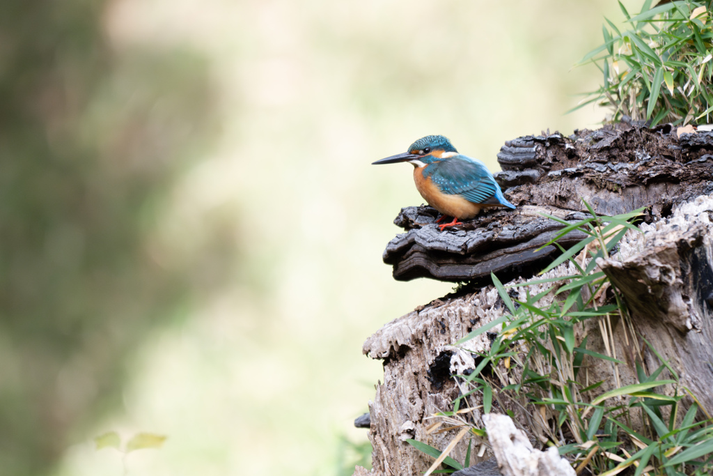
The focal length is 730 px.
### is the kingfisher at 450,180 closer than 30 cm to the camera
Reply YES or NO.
NO

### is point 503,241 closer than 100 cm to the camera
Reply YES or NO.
YES

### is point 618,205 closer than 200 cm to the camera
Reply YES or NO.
YES

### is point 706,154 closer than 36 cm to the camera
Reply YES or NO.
NO

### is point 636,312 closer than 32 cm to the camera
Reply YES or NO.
NO

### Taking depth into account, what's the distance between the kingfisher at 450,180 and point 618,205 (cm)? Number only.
15.8

